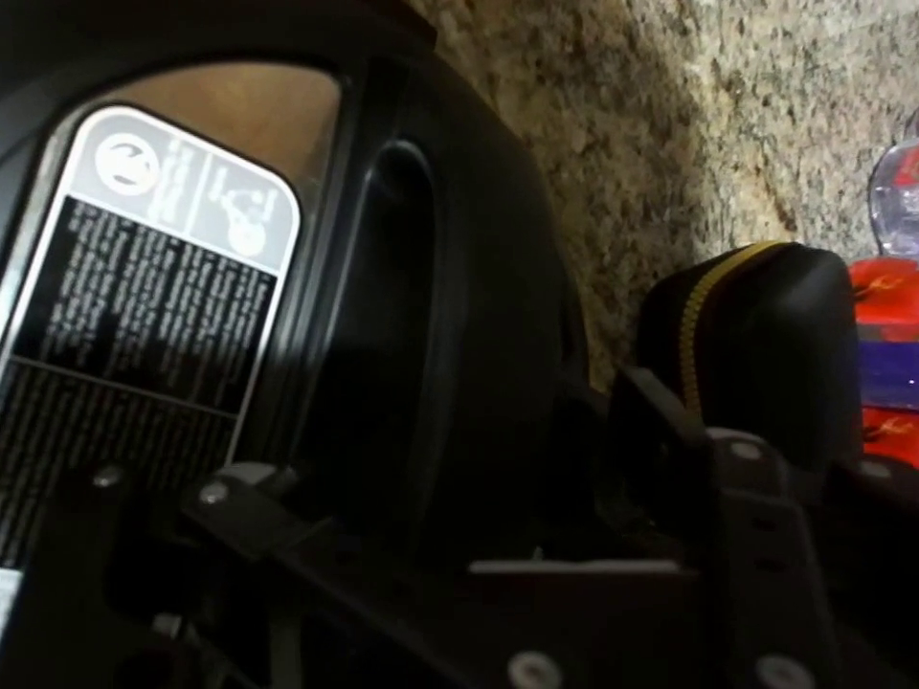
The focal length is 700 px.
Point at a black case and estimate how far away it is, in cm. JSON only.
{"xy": [764, 355], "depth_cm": 26.2}
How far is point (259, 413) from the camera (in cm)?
13.5
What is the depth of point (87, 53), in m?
0.125
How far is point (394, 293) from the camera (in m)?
0.128
